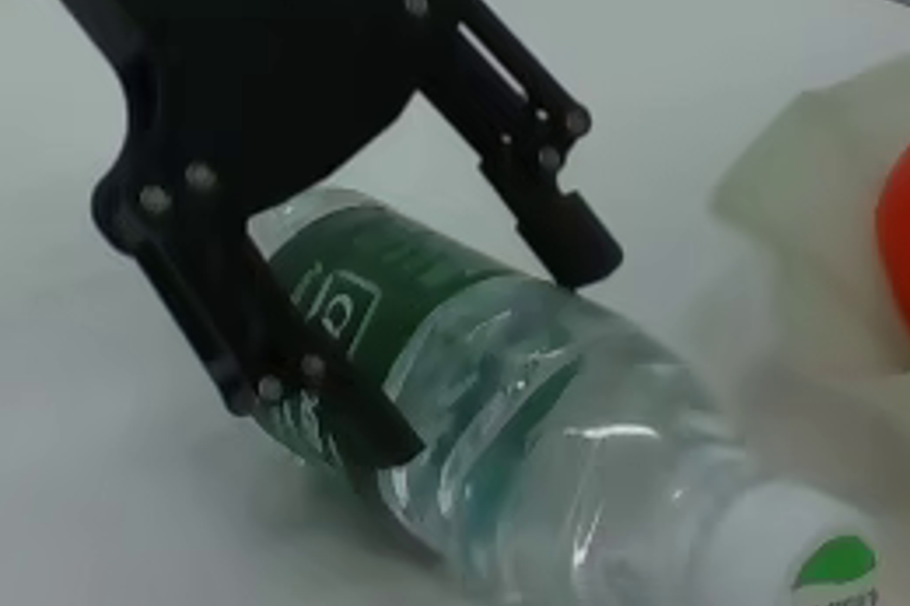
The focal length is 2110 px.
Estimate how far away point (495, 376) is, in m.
0.414
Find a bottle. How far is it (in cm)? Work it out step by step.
Position in the image: (582, 478)
Edge pixels: (480, 593), (618, 317)
Size in the image = sqrt((618 - 480)**2 + (593 - 317)**2) = 309 px
Real size ~ 6.1 cm
Depth = focal length * real size / size in the image = 2110 * 6.1 / 309 = 41.7 cm
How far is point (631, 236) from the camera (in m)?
0.582
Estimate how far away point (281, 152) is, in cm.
38.8
